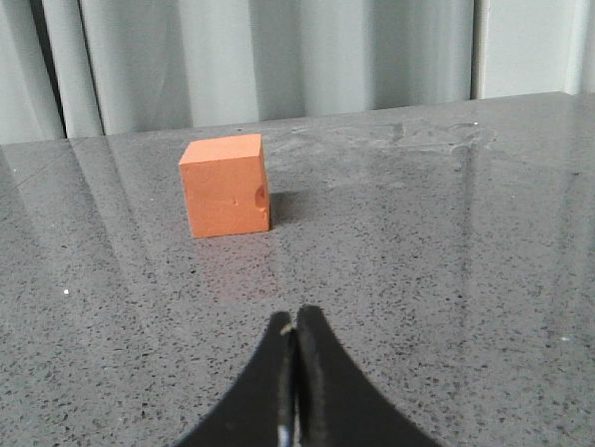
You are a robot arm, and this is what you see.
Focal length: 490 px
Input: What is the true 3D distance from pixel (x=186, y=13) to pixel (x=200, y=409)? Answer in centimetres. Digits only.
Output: 56.8
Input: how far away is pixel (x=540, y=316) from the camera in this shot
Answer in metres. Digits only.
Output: 0.260
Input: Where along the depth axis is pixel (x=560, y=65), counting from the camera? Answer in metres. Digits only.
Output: 0.676
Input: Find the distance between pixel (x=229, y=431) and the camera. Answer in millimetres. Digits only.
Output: 68
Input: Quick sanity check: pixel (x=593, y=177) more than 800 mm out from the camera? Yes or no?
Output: No
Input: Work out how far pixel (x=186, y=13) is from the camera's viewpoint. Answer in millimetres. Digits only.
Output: 649
